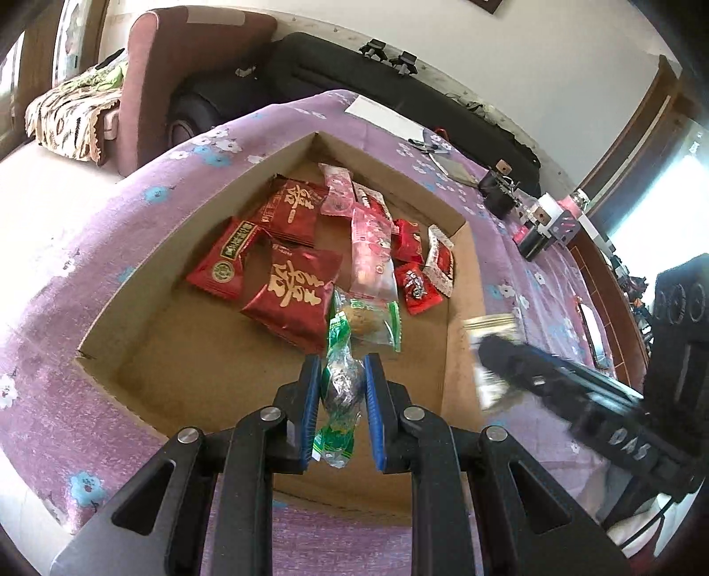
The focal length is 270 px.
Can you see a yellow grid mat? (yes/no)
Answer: No
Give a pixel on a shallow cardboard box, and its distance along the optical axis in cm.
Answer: (133,283), 10.3 cm
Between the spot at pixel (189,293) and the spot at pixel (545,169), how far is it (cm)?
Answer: The straight-line distance between the spot at pixel (545,169) and the spot at pixel (189,293) is 215.1 cm.
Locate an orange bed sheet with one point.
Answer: I'd need a view that shows the orange bed sheet, and this one doesn't.
